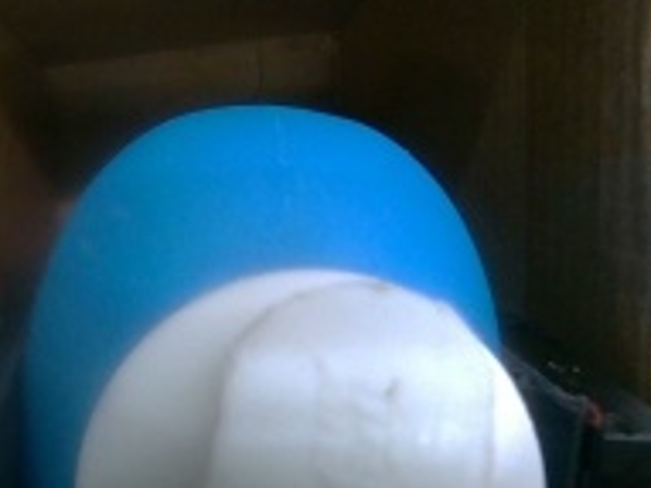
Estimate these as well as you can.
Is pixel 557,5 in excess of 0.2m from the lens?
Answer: Nope
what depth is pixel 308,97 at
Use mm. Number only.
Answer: 246
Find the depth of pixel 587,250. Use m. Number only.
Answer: 0.101
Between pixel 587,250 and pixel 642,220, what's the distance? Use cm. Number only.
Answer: 1.1
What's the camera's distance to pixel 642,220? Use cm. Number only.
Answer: 9.1
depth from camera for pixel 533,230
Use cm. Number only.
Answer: 10.1
